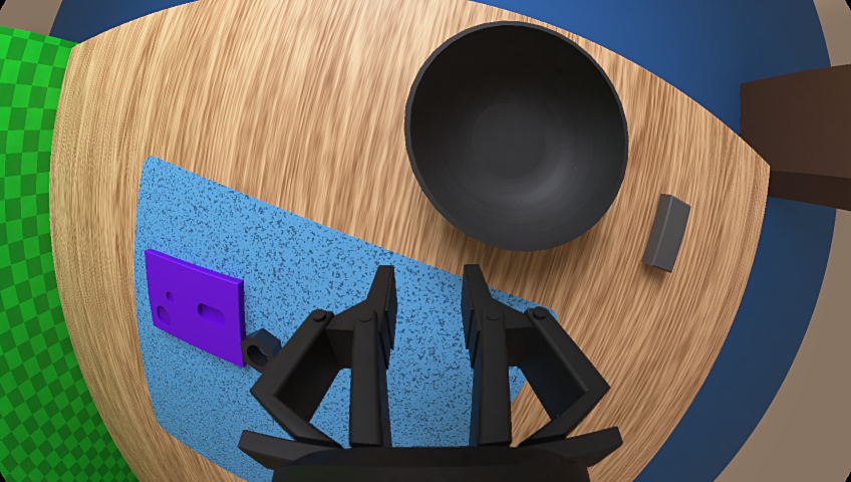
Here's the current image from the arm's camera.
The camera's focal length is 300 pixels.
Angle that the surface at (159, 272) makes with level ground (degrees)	0°
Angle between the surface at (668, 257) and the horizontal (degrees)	0°
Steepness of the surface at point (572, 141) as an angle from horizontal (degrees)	38°
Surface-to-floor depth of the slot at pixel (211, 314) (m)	0.006 m
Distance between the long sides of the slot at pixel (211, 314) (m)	0.016 m
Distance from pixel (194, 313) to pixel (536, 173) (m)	0.306 m
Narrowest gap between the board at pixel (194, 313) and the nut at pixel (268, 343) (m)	0.004 m
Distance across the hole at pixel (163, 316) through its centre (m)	0.023 m
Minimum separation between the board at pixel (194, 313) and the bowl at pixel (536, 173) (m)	0.165 m
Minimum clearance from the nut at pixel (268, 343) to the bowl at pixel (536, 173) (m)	0.171 m
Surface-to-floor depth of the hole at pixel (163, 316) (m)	0.003 m
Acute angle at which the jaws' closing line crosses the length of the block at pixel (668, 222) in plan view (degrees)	74°
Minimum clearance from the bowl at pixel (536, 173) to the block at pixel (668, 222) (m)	0.078 m
